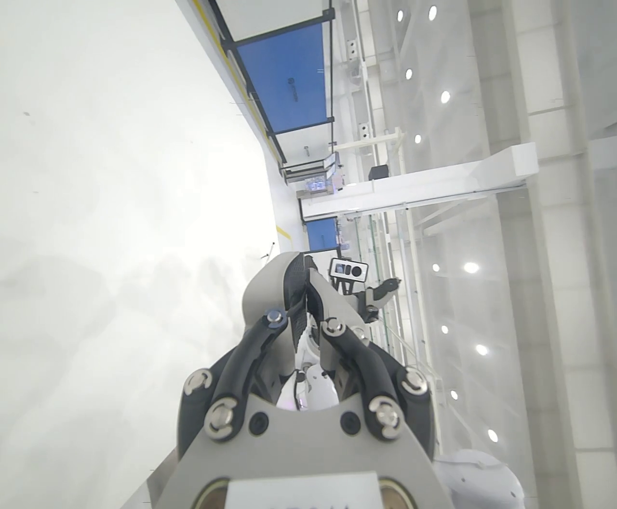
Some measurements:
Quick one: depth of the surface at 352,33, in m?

Its depth is about 3.901 m.

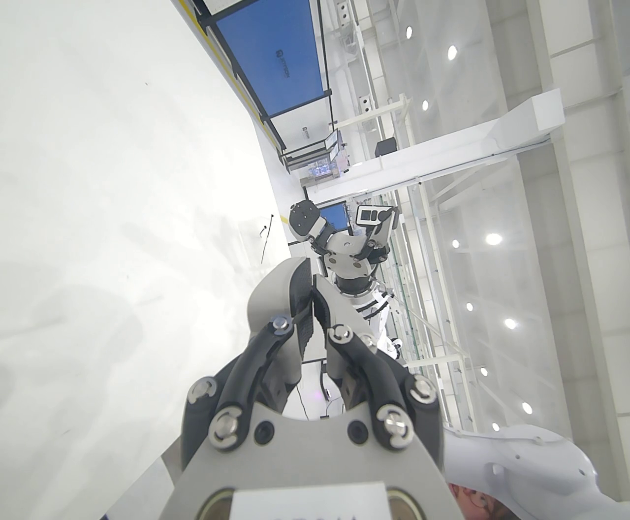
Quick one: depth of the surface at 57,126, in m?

Its depth is about 0.150 m.

